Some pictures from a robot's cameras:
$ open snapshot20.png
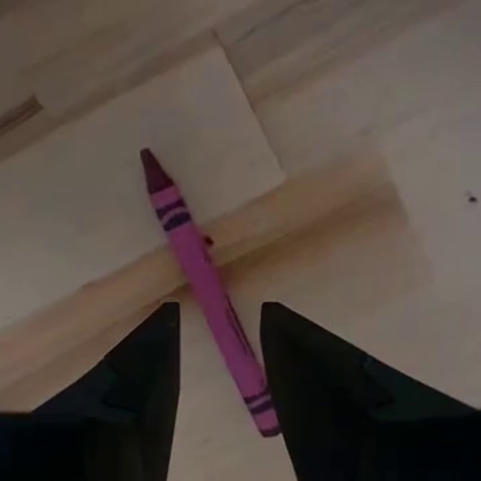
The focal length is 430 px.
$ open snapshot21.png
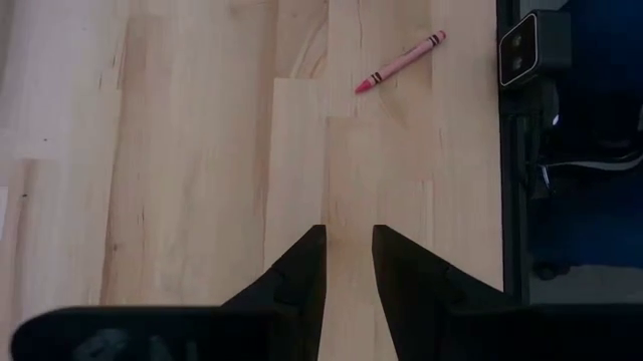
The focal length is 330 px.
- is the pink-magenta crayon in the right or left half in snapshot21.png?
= right
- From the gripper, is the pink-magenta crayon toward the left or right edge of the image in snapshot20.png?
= left
